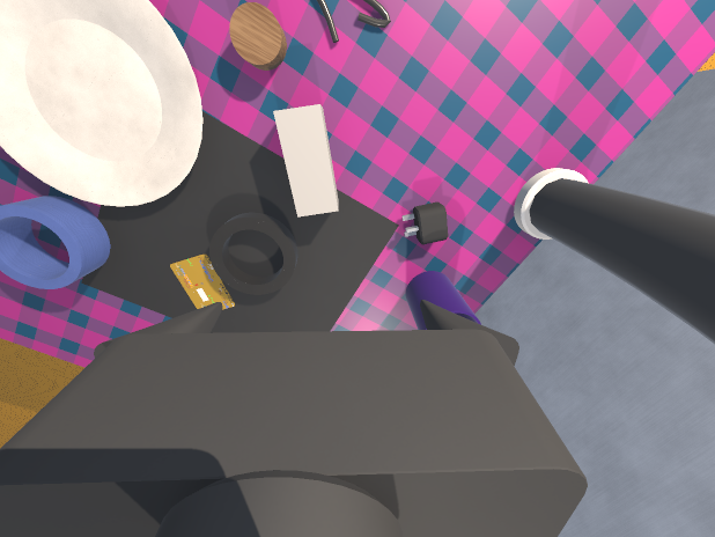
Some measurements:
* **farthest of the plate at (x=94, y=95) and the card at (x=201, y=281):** The card
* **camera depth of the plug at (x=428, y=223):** 368 mm
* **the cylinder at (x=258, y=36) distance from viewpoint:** 288 mm
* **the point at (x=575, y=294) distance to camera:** 537 mm
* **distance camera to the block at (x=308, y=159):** 317 mm
